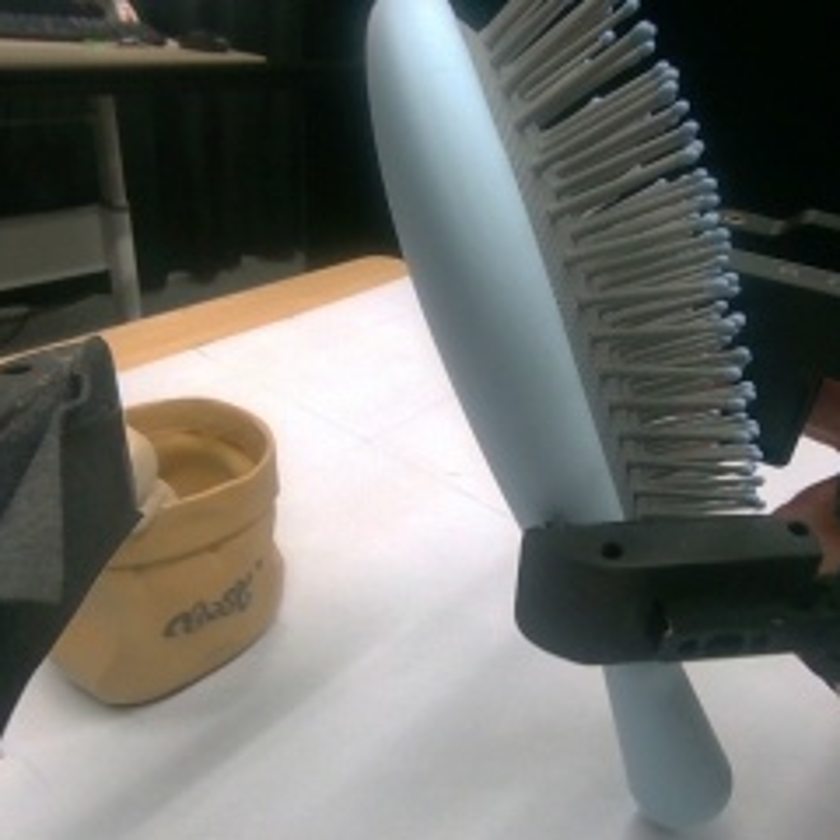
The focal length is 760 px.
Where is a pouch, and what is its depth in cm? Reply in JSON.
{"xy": [180, 540], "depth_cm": 23.3}
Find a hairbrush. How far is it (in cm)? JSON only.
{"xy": [495, 299], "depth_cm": 10.5}
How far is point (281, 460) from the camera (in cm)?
39.0
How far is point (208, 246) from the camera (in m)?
2.209
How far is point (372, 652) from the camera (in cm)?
28.8
